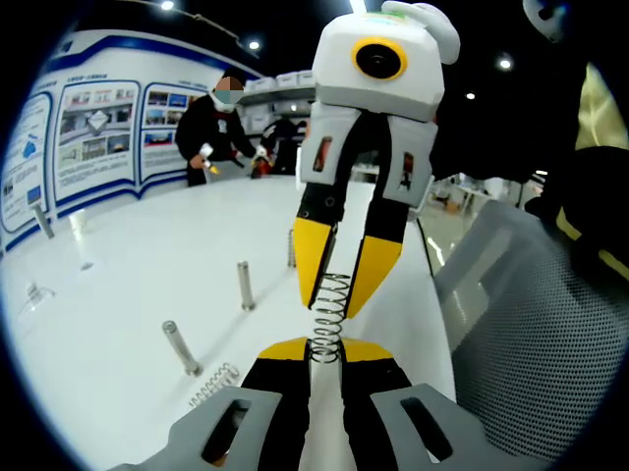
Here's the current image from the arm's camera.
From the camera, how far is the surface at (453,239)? 249.4 cm
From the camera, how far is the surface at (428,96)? 8.3 cm
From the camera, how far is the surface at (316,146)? 11.8 cm
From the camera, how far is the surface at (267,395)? 5.2 cm
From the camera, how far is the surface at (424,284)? 28.9 cm
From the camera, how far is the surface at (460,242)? 27.7 cm
